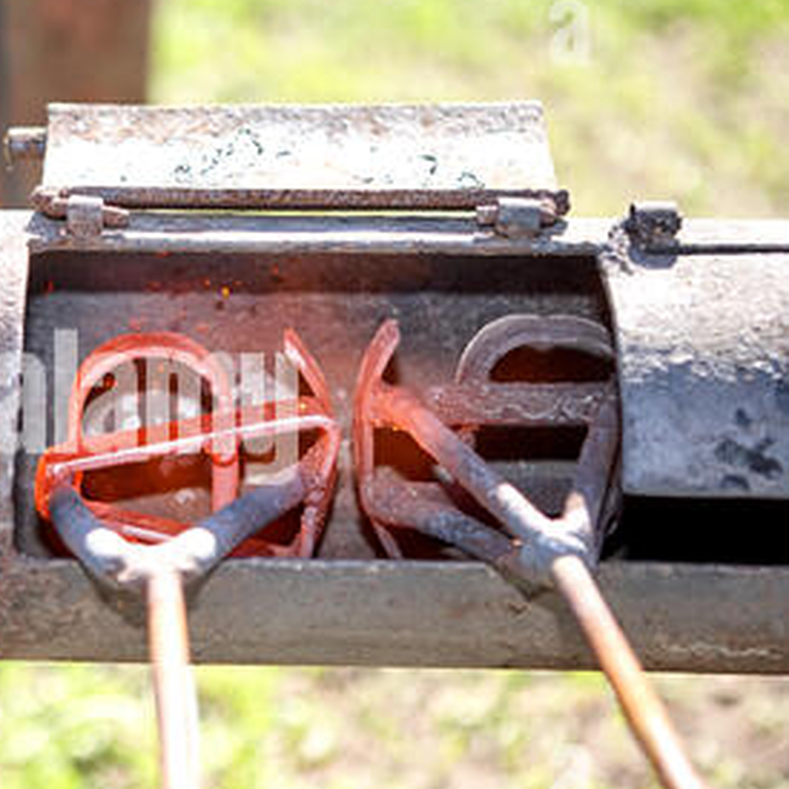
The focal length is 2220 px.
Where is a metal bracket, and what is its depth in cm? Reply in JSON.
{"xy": [78, 210], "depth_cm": 107.6}
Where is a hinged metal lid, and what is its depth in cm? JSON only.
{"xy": [296, 156], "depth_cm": 111.8}
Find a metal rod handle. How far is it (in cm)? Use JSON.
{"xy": [641, 701], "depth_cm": 90.2}
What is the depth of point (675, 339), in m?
1.030
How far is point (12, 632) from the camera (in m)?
1.049
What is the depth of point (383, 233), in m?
1.073
